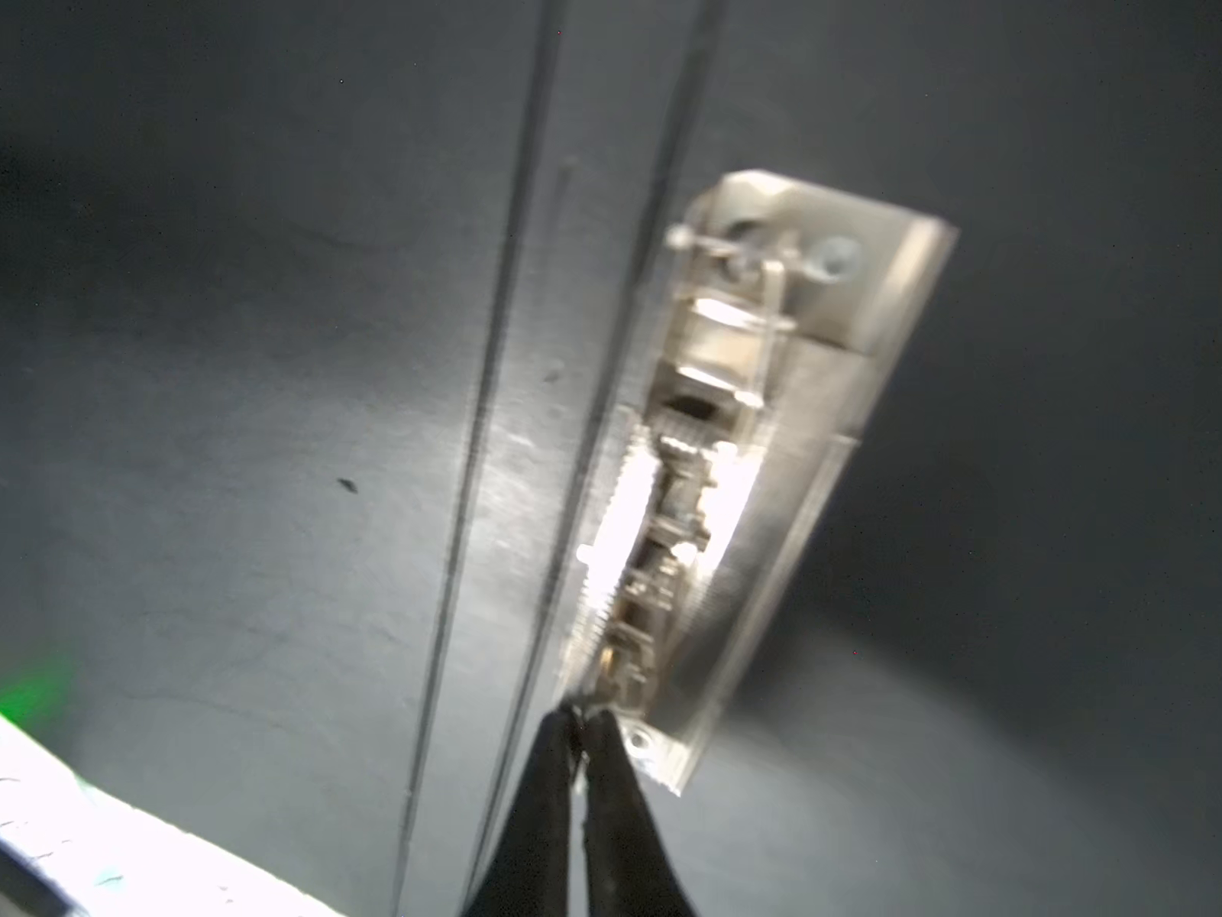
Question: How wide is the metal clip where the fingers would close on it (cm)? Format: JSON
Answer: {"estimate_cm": 3.2}

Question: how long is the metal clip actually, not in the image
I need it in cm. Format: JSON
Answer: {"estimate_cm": 8.4}

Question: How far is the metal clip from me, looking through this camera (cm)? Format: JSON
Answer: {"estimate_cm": 7.7}

